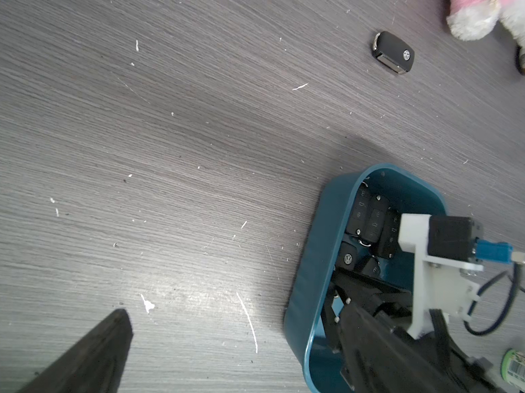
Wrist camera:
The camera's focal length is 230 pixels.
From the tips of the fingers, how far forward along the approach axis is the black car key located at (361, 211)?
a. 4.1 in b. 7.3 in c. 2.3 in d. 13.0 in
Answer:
b
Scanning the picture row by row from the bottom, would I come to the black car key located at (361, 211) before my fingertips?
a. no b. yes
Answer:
a
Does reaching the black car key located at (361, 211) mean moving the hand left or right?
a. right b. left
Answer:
a
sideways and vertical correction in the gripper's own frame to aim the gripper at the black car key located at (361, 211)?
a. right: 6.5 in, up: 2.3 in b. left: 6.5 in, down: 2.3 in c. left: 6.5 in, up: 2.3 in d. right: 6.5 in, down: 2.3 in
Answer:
d
